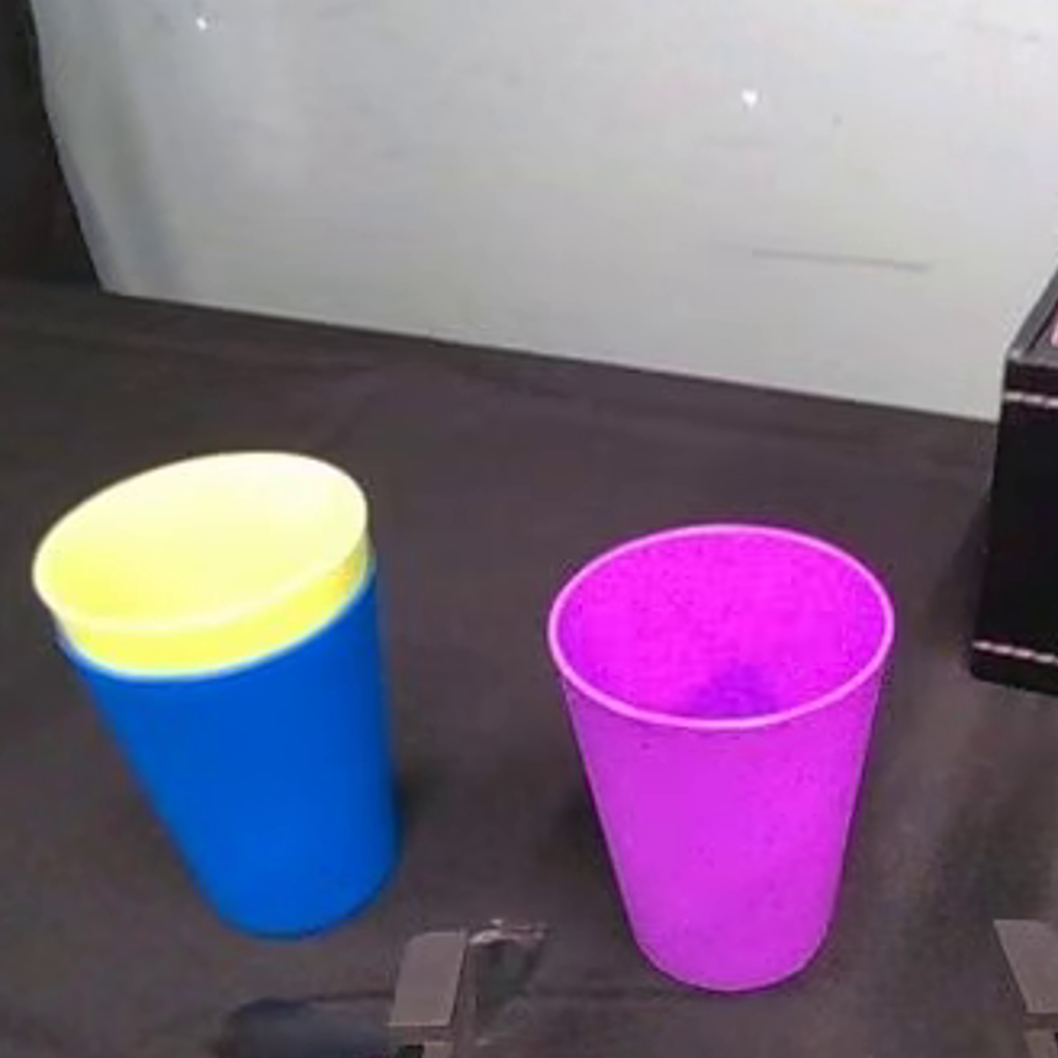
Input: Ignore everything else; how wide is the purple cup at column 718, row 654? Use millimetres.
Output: 53 mm.
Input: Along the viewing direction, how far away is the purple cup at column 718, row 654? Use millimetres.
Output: 276 mm.
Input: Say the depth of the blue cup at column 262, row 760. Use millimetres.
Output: 246 mm.
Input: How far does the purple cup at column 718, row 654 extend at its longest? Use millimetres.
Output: 92 mm.
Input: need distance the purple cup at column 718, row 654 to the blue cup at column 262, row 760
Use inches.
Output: 3.8 in.
